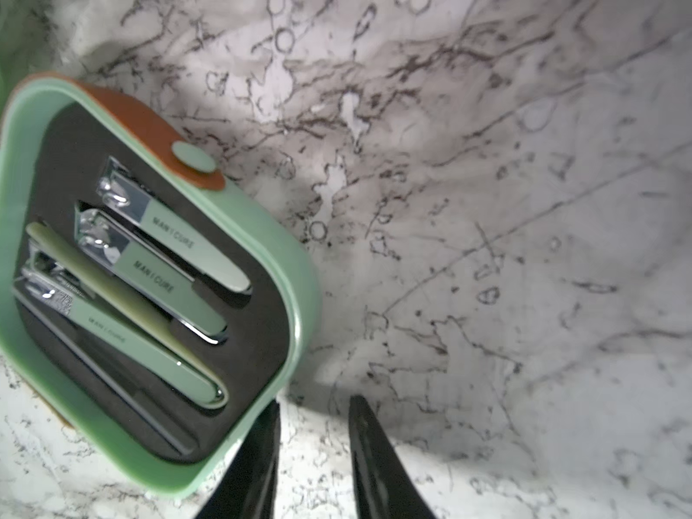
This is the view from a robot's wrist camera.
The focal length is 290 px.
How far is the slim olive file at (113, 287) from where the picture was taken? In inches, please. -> 3.4
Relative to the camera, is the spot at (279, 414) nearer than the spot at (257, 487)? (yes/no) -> no
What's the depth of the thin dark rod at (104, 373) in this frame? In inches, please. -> 3.8
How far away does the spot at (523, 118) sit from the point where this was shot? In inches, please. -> 2.7
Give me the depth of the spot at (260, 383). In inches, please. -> 3.4
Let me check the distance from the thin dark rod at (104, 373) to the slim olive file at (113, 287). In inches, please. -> 1.4
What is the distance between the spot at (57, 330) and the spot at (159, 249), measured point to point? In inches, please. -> 2.4
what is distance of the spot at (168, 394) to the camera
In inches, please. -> 3.7
